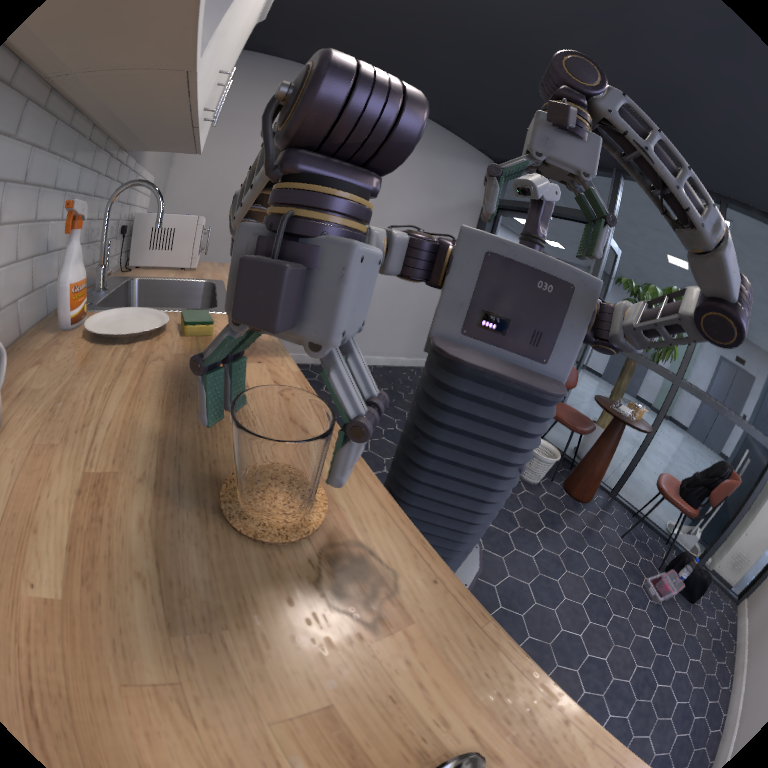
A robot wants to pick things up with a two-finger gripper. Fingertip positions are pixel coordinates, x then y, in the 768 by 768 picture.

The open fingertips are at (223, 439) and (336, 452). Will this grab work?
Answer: Yes

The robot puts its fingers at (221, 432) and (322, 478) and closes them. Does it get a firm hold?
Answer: Yes

